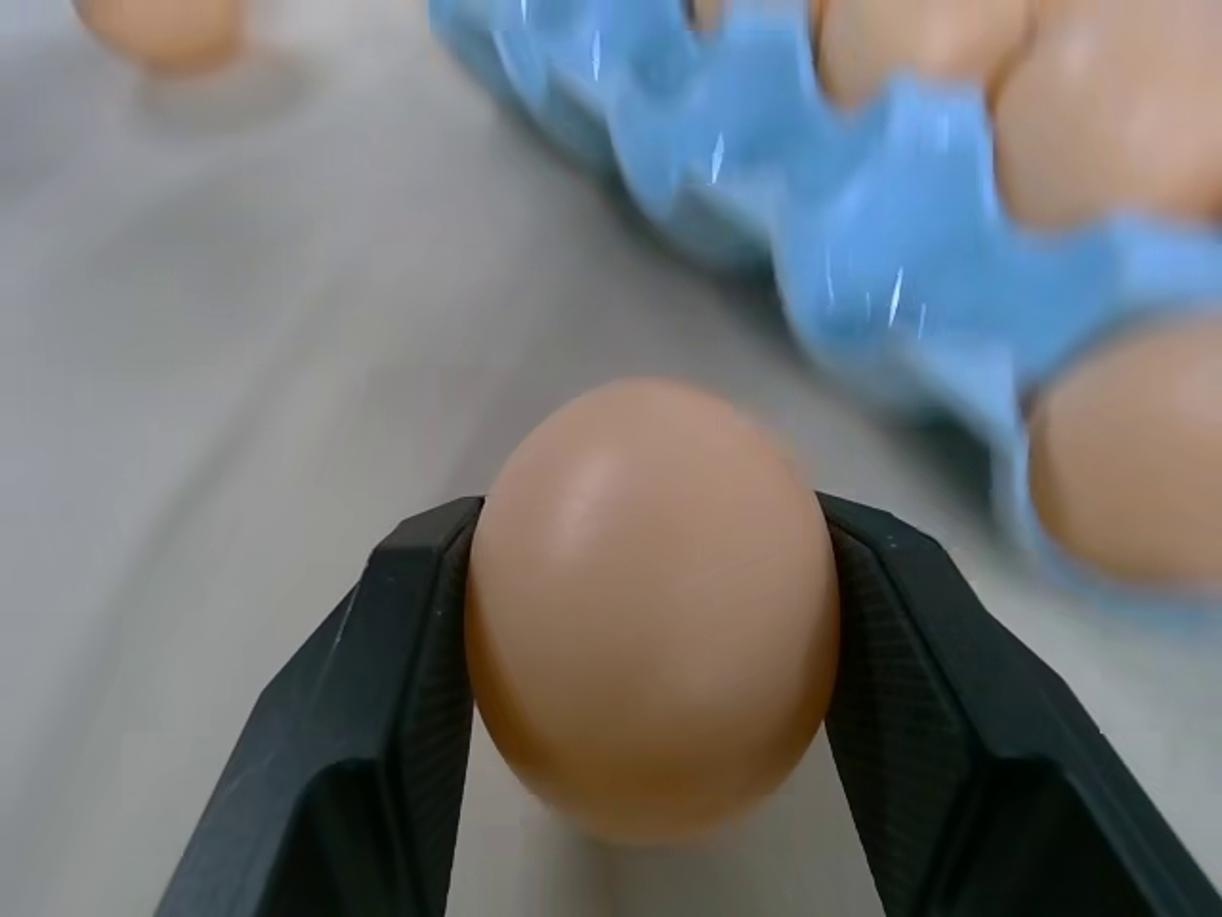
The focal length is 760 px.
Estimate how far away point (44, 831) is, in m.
0.099
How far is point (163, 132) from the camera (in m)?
0.216
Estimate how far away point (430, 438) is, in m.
0.142
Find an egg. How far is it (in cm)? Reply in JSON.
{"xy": [655, 606], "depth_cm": 7.2}
